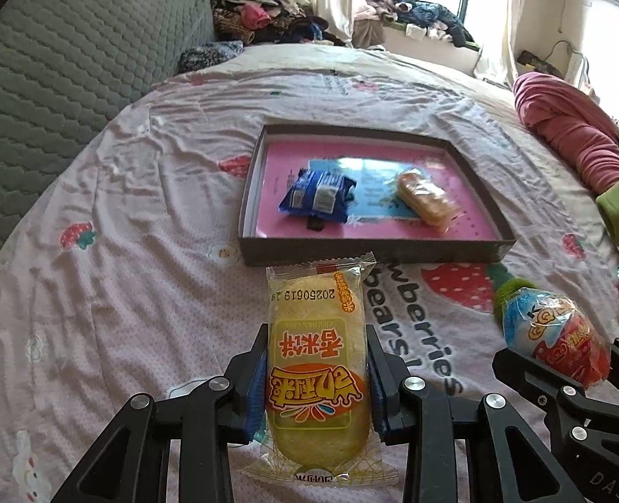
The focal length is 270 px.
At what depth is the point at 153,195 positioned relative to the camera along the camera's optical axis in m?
0.316

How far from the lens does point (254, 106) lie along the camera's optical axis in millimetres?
478

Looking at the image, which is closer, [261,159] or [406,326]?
[406,326]

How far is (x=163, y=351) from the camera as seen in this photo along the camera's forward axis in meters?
0.191

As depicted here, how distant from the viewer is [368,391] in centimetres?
8.8

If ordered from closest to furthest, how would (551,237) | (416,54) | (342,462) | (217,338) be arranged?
(342,462) → (217,338) → (551,237) → (416,54)

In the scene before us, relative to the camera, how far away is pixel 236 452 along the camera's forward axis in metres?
0.142

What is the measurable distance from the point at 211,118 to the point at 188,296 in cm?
37.6

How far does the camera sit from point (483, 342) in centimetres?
20.1

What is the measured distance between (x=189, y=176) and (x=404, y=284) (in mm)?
306

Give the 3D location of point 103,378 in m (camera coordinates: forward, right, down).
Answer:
(0.162, -0.176, 0.105)

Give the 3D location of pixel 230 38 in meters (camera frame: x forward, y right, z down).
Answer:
(1.196, -0.479, -1.262)

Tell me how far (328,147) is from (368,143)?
0.222 ft

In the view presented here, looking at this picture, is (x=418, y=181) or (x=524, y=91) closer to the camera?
(x=418, y=181)

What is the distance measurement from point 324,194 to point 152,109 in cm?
52.1

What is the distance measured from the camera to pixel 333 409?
8.3 cm

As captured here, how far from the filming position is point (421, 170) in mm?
370
